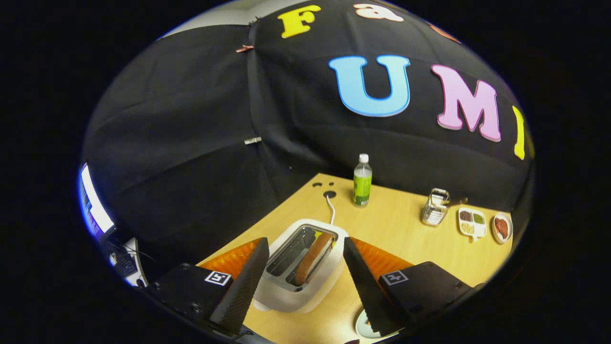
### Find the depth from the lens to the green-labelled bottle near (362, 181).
50.0 centimetres

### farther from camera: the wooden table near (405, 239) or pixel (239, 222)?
Pixel (239, 222)

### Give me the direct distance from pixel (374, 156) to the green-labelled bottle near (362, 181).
20.1 centimetres

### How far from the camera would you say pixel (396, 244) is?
36.3 centimetres

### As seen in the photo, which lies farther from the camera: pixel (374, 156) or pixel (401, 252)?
Pixel (374, 156)

